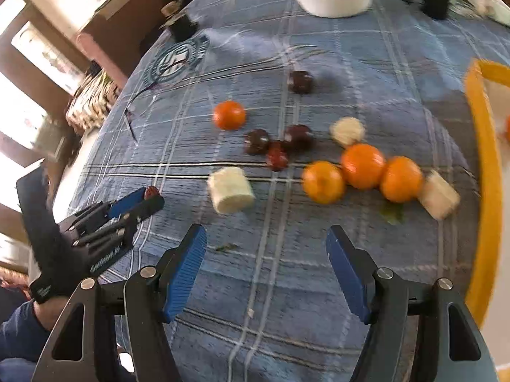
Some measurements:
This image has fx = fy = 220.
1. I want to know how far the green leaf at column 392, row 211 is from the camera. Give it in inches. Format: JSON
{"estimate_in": 6.4}
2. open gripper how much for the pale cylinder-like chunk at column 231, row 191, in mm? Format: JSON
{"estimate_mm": 36}
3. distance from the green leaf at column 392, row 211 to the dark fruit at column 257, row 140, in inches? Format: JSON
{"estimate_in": 5.4}
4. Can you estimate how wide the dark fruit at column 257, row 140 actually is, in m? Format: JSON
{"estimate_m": 0.025}
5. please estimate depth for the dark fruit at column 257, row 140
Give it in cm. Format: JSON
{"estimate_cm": 21.0}
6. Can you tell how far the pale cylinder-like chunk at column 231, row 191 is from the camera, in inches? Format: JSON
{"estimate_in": 7.1}
